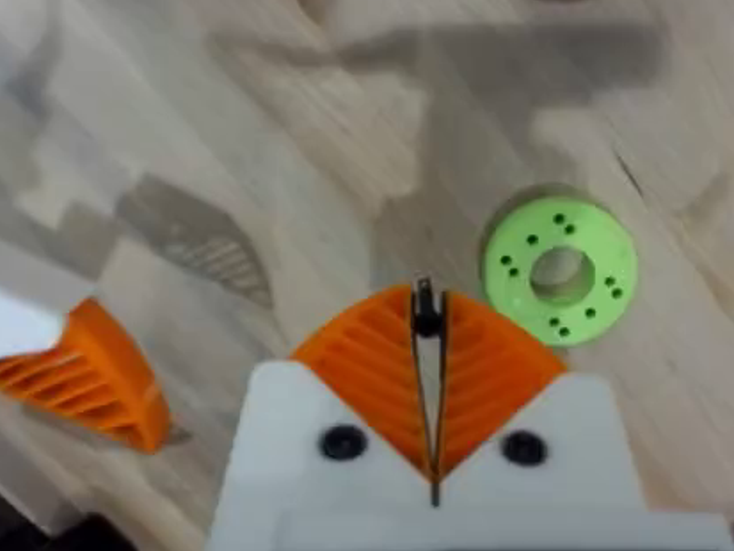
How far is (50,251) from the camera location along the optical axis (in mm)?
400

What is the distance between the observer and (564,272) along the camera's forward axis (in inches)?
15.11

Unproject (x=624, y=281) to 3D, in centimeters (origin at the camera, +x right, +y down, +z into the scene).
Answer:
(14.9, 0.4, 36.6)

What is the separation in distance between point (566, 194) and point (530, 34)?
0.301 feet

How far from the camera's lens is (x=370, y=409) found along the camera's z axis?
158 mm

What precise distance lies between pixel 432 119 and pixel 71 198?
212 millimetres

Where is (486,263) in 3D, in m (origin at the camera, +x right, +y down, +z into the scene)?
(0.069, -0.007, 0.370)

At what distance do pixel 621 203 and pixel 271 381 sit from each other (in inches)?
11.15

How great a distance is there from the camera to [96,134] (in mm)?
376

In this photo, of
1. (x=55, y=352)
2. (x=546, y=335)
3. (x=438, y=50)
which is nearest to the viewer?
(x=55, y=352)

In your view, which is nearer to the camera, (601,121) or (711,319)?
(601,121)

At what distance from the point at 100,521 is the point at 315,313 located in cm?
20.8

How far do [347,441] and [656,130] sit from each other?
300 millimetres

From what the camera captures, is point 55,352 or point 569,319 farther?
point 569,319

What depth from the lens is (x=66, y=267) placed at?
0.40 meters

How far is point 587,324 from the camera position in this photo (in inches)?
14.75

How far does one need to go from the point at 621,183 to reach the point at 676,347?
11.4cm

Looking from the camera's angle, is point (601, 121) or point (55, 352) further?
point (601, 121)

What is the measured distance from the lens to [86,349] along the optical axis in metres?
0.23

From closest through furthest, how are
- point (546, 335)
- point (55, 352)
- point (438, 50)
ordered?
1. point (55, 352)
2. point (438, 50)
3. point (546, 335)

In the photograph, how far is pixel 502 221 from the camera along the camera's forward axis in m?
0.37

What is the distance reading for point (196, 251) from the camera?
395 millimetres

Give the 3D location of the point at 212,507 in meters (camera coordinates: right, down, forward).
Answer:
(-0.104, 0.157, 0.451)
